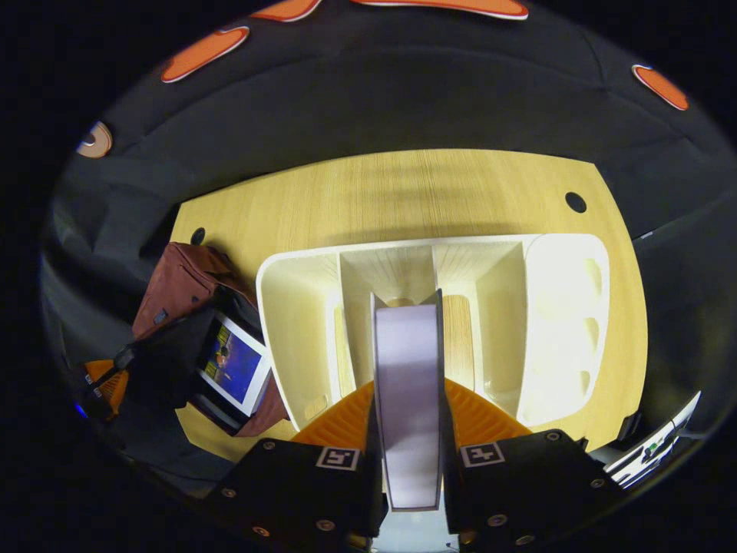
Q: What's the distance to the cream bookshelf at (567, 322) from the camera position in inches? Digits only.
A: 6.6
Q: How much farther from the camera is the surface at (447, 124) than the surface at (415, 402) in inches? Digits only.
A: 8.0
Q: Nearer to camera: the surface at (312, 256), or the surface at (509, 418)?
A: surface at (509, 418)
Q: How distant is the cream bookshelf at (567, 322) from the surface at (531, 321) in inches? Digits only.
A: 1.8
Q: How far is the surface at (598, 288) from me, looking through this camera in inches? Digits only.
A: 6.1
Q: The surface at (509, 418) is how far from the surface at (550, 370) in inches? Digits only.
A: 5.4
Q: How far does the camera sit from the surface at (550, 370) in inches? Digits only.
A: 6.6
